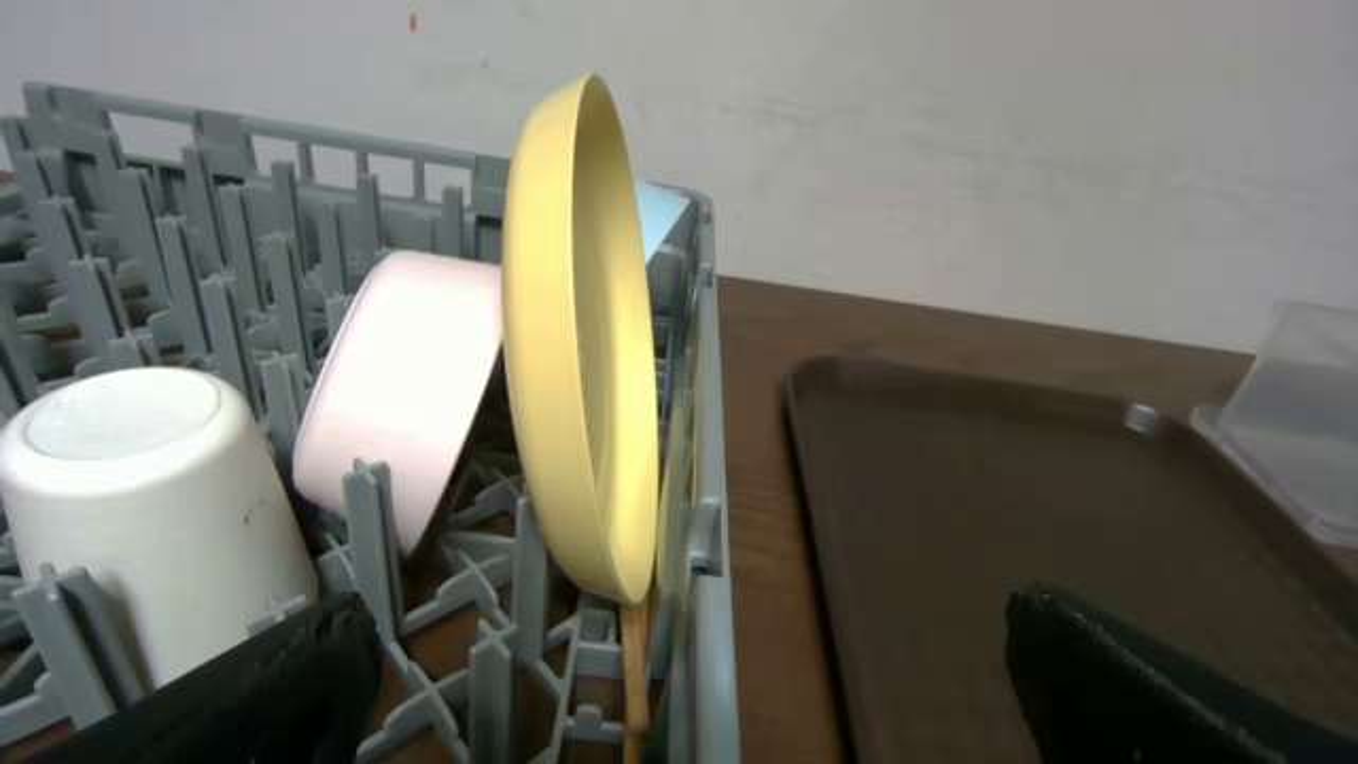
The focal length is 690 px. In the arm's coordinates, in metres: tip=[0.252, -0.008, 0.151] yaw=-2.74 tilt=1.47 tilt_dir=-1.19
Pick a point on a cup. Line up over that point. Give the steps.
Cup: pixel (143, 495)
Going straight down, the gripper lands: below the picture
Offset right in the picture ≈ -0.133 m
Offset up in the picture ≈ 0.076 m
Picture right, in the arm's axes = (cos(yaw), sin(yaw)) = (cos(-2.74), sin(-2.74)) = (-0.920, -0.391)
Picture up, in the arm's axes = (-sin(yaw), cos(yaw)) = (0.391, -0.920)
Move = offset right * picture right + offset up * picture up = -0.133 * (-0.920, -0.391) + 0.076 * (0.391, -0.920) = (0.152, -0.018) m
New position = tip + move = (0.252, -0.008) + (0.152, -0.018) = (0.404, -0.026) m
Length of the move = sqrt(0.152^2 + (-0.018)^2) = 0.153 m
Lined up already (within 0.02 m)? 0.153 >= 0.02, so no
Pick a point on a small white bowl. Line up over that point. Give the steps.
Small white bowl: pixel (408, 370)
Going straight down, the gripper lands: below the picture
Offset right in the picture ≈ -0.082 m
Offset up in the picture ≈ 0.132 m
Picture right, in the arm's axes = (cos(yaw), sin(yaw)) = (cos(-2.74), sin(-2.74)) = (-0.920, -0.391)
Picture up, in the arm's axes = (-sin(yaw), cos(yaw)) = (0.391, -0.920)
Move = offset right * picture right + offset up * picture up = -0.082 * (-0.920, -0.391) + 0.132 * (0.391, -0.920) = (0.127, -0.089) m
New position = tip + move = (0.252, -0.008) + (0.127, -0.089) = (0.379, -0.097) m
Length of the move = sqrt(0.127^2 + (-0.089)^2) = 0.155 m
Lined up already (within 0.02 m)? 0.155 >= 0.02, so no
